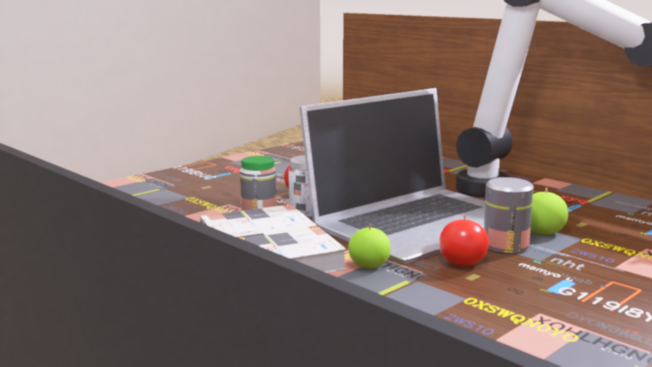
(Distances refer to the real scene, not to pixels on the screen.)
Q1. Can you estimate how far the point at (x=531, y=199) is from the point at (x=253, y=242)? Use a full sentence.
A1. The point at (x=253, y=242) and the point at (x=531, y=199) sit about 1.5 feet from each other.

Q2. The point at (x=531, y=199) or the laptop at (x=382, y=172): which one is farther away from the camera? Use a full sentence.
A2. Of the point at (x=531, y=199) and the laptop at (x=382, y=172), the more remote from the camera is the laptop at (x=382, y=172).

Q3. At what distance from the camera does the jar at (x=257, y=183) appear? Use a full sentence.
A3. The jar at (x=257, y=183) lies at roughly 4.3 feet from the camera.

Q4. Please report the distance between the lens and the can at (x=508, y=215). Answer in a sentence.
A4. The camera's distance to the can at (x=508, y=215) comes out to 3.7 feet.

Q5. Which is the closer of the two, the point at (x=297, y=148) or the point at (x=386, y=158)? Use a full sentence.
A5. In the comparison between the point at (x=297, y=148) and the point at (x=386, y=158), the closer to the camera is the point at (x=386, y=158).

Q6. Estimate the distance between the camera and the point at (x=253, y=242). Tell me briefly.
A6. The point at (x=253, y=242) is at a depth of 3.7 feet.

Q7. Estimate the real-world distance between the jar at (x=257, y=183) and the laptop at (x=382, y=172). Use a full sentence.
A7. The jar at (x=257, y=183) and the laptop at (x=382, y=172) are 0.8 feet apart.

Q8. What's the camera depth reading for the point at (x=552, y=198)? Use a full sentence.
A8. The estimated depth of the point at (x=552, y=198) from the camera is 4.0 feet.

